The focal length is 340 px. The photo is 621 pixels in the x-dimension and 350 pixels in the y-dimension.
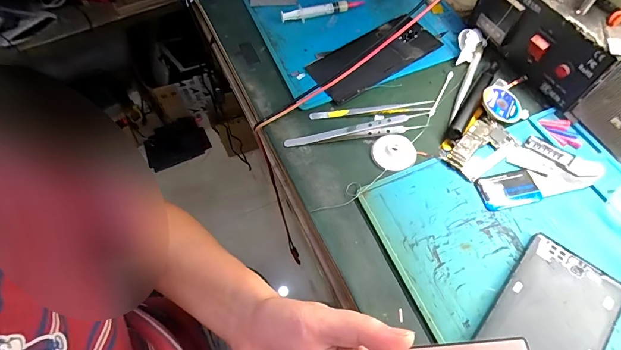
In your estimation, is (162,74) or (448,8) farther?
(162,74)

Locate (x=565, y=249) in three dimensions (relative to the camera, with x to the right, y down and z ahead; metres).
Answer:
(0.220, 0.064, 0.295)

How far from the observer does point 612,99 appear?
32.6cm

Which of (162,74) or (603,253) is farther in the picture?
(162,74)

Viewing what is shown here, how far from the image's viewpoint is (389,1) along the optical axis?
0.465m

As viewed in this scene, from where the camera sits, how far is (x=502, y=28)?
378 millimetres

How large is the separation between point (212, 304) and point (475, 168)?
278 millimetres

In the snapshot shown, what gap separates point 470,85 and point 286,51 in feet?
0.737

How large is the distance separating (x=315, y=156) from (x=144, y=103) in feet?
3.653

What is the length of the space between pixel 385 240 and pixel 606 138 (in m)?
0.255

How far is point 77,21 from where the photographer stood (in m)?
0.842

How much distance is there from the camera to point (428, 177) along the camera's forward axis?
342 millimetres

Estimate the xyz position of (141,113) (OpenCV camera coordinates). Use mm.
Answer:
(-631, -230, 1281)

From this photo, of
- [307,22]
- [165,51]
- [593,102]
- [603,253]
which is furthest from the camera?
[165,51]

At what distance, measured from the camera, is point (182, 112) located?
1261mm

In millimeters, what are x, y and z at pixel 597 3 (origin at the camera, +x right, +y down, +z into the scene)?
(266, -158, 317)

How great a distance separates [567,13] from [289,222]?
0.410m

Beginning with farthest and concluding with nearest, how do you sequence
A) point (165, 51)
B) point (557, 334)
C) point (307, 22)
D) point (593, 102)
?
point (165, 51) → point (307, 22) → point (593, 102) → point (557, 334)

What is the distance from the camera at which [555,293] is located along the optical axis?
0.906ft

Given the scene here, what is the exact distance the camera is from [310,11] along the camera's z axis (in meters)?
0.453

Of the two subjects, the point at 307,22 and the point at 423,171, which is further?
the point at 307,22

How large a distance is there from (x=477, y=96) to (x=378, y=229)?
193 mm

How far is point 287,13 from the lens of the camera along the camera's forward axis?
454mm
